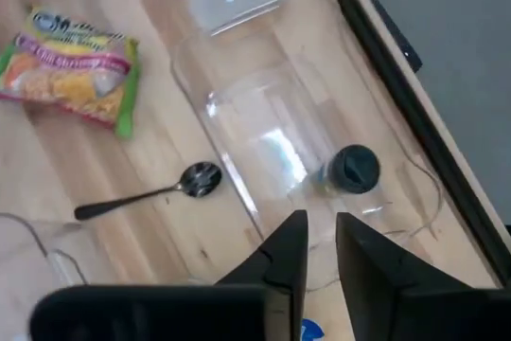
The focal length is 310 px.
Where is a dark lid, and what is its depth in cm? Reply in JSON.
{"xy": [354, 170], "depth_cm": 27.4}
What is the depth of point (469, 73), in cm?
141.6
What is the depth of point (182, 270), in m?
0.350
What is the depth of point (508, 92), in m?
1.423
